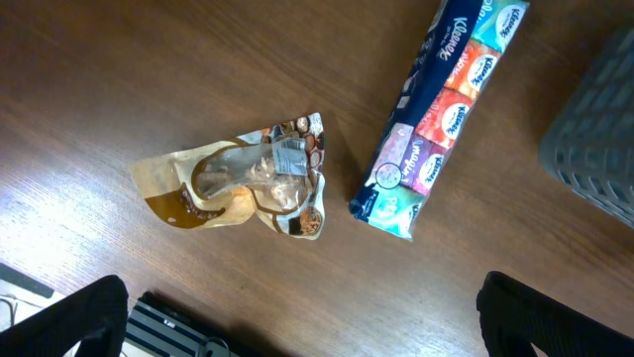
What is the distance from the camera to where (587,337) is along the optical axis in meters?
0.06

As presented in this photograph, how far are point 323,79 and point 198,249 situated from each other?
0.26 metres

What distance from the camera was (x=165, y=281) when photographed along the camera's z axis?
41.3 cm

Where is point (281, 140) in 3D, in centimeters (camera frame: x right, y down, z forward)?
(-4.2, -4.5, 37.0)

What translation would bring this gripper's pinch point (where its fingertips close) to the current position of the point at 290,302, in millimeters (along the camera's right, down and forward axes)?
(-35, 125, 320)

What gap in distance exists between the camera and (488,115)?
380 millimetres

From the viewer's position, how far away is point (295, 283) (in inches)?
16.20

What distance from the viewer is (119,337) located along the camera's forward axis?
0.07m

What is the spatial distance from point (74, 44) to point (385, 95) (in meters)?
0.37

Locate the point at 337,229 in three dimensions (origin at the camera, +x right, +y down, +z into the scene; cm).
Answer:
(2.3, 6.2, 40.1)

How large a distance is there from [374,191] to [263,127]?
154 mm

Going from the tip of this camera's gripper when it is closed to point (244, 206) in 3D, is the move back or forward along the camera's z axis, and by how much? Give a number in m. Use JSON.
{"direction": "forward", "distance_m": 0.256}

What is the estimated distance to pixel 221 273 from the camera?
0.41 meters

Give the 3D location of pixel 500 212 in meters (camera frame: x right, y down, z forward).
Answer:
(0.226, 0.041, 0.396)

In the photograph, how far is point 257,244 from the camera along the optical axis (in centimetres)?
40.5

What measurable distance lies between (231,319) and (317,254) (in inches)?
5.69

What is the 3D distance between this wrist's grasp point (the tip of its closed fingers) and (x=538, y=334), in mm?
56

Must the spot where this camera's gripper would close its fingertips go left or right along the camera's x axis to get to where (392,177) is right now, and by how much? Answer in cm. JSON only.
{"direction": "right", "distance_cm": 7.7}

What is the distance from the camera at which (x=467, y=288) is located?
0.41 metres

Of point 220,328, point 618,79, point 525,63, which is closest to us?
point 618,79

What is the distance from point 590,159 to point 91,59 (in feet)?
1.76

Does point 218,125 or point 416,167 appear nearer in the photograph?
point 416,167

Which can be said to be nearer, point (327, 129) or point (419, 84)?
point (419, 84)

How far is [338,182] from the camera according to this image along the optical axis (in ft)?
1.29

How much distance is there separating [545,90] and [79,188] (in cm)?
57.7

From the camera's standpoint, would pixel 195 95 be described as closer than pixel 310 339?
Yes

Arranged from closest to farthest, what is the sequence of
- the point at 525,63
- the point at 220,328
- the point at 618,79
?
1. the point at 618,79
2. the point at 525,63
3. the point at 220,328
